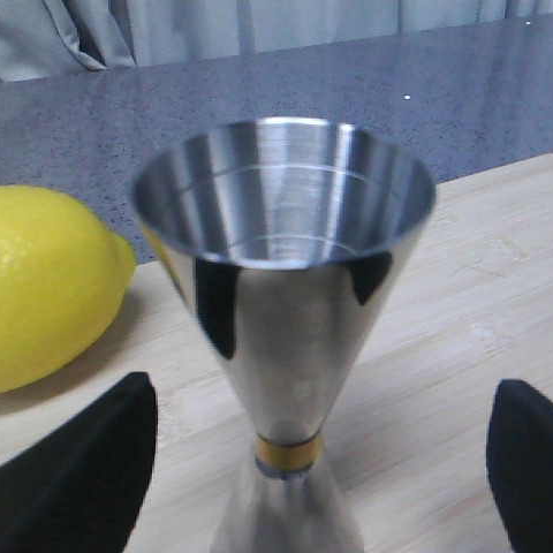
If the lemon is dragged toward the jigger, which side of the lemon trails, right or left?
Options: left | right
left

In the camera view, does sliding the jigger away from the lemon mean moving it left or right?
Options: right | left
right

